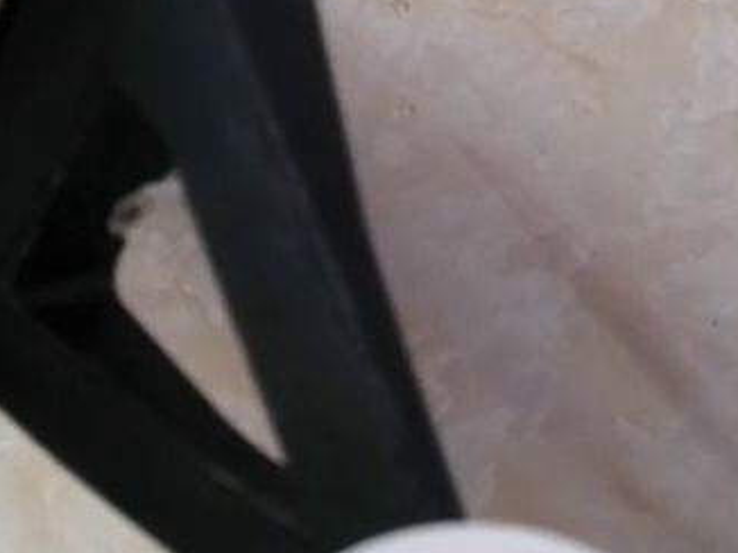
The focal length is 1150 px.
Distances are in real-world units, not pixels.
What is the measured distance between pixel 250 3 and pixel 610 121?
320 mm

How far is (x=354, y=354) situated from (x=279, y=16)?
0.108 ft

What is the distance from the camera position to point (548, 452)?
1.075 feet

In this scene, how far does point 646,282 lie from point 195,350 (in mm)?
144

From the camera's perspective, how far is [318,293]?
0.096 m

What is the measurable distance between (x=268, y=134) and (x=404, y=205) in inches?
11.48

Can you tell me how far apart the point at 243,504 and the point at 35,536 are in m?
0.238

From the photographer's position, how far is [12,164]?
0.118 metres

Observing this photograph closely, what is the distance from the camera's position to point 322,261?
96 mm

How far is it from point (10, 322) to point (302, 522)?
0.138 ft

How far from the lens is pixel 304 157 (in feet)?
0.325

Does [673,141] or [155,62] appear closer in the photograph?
[155,62]

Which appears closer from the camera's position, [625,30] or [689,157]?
[689,157]

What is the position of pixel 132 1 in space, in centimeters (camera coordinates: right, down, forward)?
(-2.2, -2.5, 10.5)

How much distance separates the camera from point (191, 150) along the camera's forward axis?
10.1cm

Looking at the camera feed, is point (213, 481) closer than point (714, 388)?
Yes

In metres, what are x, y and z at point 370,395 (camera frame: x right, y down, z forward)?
(0.000, 0.010, 0.094)

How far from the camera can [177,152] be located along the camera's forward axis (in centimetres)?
10.2

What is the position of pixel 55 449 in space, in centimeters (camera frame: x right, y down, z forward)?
(-3.3, 1.8, 12.1)

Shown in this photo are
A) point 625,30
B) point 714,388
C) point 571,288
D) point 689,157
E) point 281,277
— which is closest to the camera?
point 281,277

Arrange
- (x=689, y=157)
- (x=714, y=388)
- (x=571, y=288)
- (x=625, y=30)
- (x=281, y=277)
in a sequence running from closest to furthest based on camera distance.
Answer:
(x=281, y=277), (x=714, y=388), (x=571, y=288), (x=689, y=157), (x=625, y=30)

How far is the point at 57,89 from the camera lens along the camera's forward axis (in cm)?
11.3

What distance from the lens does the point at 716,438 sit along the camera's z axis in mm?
326
